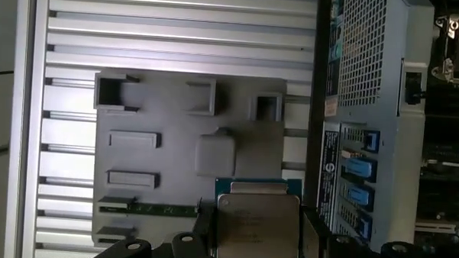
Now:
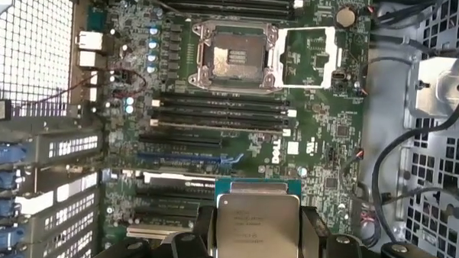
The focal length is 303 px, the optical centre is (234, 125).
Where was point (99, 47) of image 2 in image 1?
hidden
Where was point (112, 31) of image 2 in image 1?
hidden
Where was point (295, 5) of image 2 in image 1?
out of view
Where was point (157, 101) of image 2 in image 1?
hidden
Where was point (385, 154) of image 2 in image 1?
out of view
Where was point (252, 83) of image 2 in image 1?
out of view
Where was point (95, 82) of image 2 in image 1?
hidden
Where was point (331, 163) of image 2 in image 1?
out of view
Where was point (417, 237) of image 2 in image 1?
out of view
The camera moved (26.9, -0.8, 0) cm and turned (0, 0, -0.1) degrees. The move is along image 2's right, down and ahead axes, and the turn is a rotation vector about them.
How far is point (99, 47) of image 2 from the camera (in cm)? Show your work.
Same point in image 1: hidden, so can't triangulate
Depth by eye ≈ 30.2 cm
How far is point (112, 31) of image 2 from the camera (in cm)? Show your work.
Same point in image 1: hidden, so can't triangulate
Depth by eye ≈ 31.9 cm
